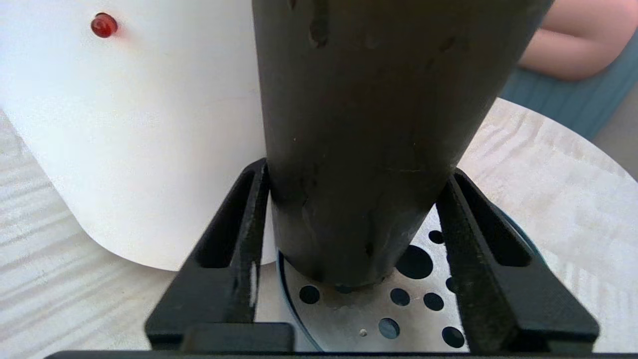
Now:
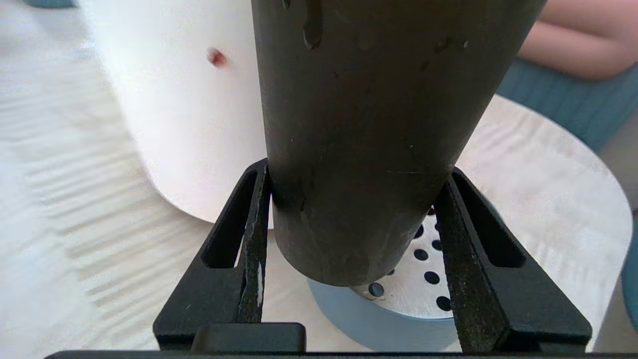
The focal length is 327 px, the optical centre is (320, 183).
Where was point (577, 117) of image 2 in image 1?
[561, 117]
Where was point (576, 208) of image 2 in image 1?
[599, 217]
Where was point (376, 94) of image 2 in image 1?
on the gripper
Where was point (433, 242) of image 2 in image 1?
[449, 283]
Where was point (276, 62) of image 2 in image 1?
on the gripper
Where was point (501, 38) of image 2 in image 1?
on the gripper
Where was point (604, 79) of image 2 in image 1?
[586, 78]
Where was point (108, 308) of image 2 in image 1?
out of view
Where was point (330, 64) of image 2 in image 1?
on the gripper
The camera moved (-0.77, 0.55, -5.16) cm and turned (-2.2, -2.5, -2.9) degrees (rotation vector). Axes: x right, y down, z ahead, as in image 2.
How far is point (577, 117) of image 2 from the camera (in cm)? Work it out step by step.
Match in image 1: (561, 117)
Lens distortion: small
Corrected for the turn = (561, 117) rotated by (2.2, 2.5, 2.9) degrees = (589, 115)
Parallax in x = 589 − 577 = 12 px
Pixels from centre = 589 − 320 = 269 px
Depth = (focal length × move right − pixels from centre × move ahead) / parallax = (327 × (-0.77) − 269 × (-5.16)) / 12 = (-251.79 − (-1388.04)) / 12 = 1136.25 / 12 = 94.7 cm
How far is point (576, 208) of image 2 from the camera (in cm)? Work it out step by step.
Match in image 1: (599, 217)
Lens distortion: small
Corrected for the turn = (599, 217) rotated by (2.2, 2.5, 2.9) degrees = (621, 220)
Parallax in x = 621 − 576 = 45 px
Pixels from centre = 621 − 320 = 301 px
Depth = (focal length × move right − pixels from centre × move ahead) / parallax = (327 × (-0.77) − 301 × (-5.16)) / 45 = (-251.79 − (-1553.16)) / 45 = 1301.37 / 45 = 28.9 cm
